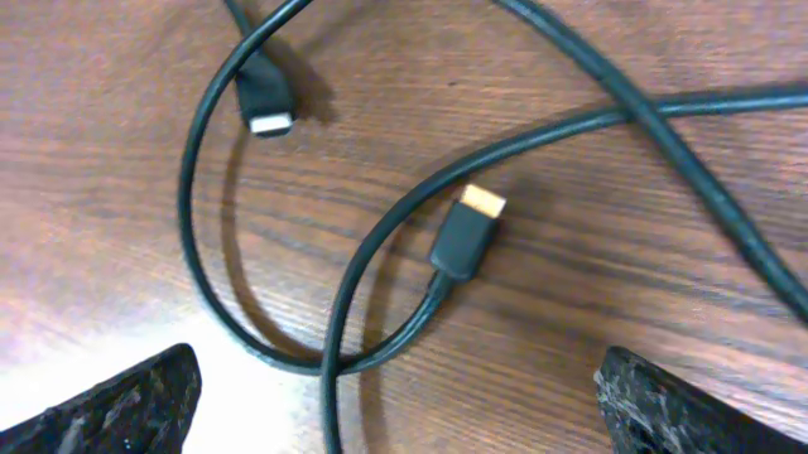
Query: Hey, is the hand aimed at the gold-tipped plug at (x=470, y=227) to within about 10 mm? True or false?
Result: False.
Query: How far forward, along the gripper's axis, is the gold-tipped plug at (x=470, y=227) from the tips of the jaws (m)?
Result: Around 0.039 m to go.
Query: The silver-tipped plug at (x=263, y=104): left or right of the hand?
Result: Pretty sure it's left.
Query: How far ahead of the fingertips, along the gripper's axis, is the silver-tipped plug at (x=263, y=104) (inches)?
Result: I'd say 3.5 in.
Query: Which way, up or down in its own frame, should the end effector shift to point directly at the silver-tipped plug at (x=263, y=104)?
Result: Go up.
